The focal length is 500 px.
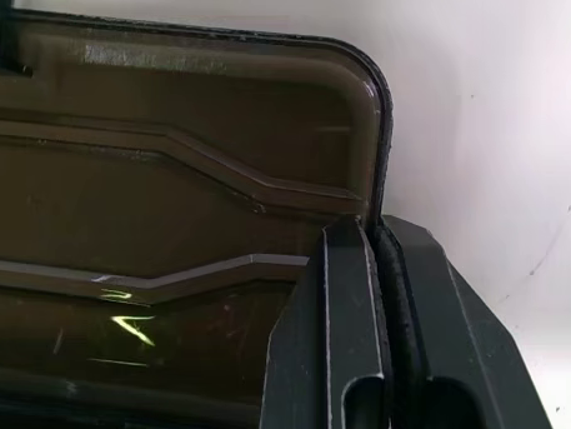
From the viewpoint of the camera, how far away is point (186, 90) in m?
0.10

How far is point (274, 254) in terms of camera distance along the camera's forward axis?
100 millimetres

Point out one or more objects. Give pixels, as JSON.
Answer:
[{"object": "lid", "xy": [144, 208]}]

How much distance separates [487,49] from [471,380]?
0.07m

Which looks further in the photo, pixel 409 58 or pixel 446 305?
pixel 409 58

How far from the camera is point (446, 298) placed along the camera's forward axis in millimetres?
68

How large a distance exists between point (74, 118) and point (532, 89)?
96mm

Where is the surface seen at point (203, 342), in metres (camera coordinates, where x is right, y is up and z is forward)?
(-0.017, -0.026, 0.104)

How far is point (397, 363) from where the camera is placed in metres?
0.06

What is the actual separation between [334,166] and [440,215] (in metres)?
0.03

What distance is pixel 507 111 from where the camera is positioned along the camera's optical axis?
101 mm

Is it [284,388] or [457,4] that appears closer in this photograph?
[284,388]

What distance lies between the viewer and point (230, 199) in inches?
3.92

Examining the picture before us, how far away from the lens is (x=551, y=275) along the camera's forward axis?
10.4cm

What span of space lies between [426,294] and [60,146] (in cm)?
8.0

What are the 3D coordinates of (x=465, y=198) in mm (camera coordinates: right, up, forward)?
(38, 3, 103)

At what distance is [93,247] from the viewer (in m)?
0.11
